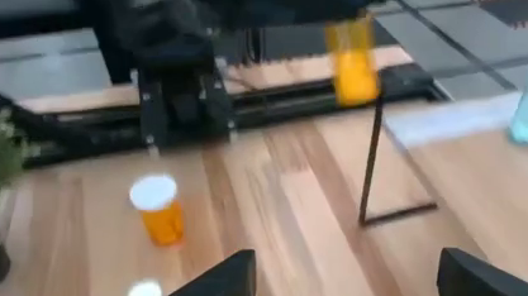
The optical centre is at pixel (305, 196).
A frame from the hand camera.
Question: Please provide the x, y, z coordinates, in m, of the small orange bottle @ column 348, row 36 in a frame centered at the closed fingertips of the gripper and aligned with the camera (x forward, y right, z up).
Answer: [0.110, 0.009, 0.105]

